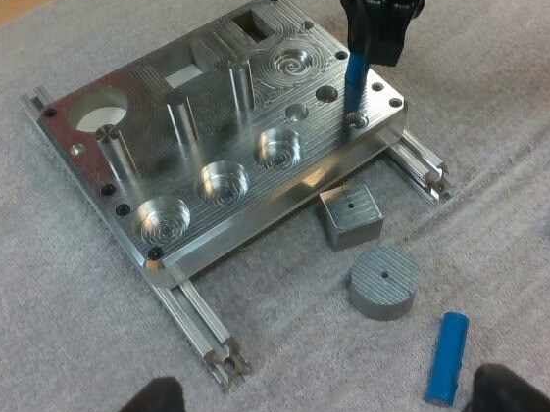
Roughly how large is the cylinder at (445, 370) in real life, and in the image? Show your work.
Real size ≈ 6.7 cm
Opposite edges: (438, 405), (458, 313)
Apparent size = sqrt((458 - 438)^2 + (405 - 313)^2) = 94 px
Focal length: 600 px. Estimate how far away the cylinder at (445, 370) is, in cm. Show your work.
Depth = focal length * real size / apparent size = 600 * 6.7 / 94 = 42.8 cm
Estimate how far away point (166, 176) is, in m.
0.443
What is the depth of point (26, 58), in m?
0.590
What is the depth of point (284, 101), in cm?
48.0
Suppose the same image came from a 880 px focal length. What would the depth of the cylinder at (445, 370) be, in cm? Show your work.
Depth = focal length * real size / apparent size = 880 * 6.7 / 94 = 62.7 cm
